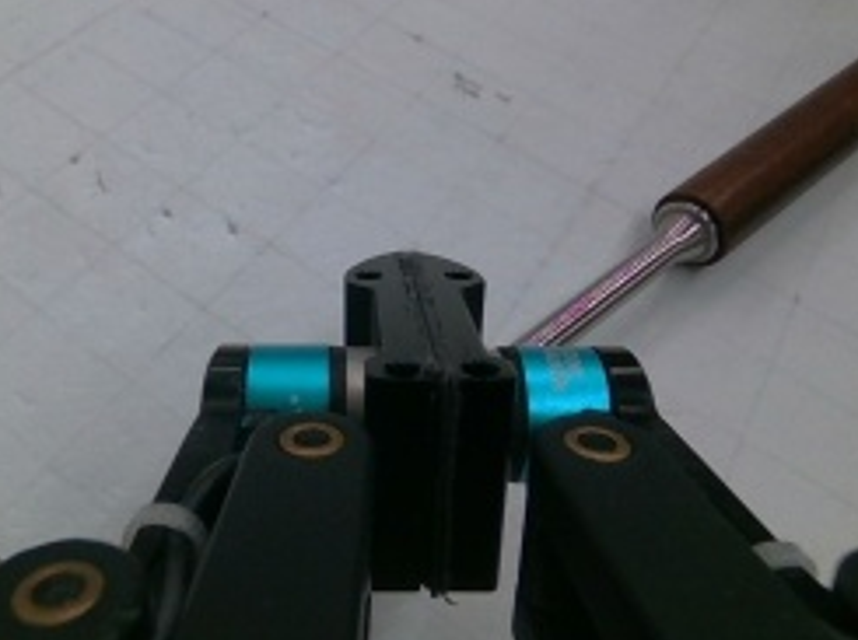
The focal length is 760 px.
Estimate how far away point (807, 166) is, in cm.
17.3
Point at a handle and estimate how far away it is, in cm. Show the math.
Pixel: (824, 127)
Opposite edges: (803, 98), (846, 153)
Size in pixels = √((846 - 803)² + (153 - 98)²) = 70 px
Real size ≈ 1.6 cm
Depth = focal length · real size / size in pixels = 760 · 1.6 / 70 = 17.4 cm
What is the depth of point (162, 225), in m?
0.157
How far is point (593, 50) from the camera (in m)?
0.206
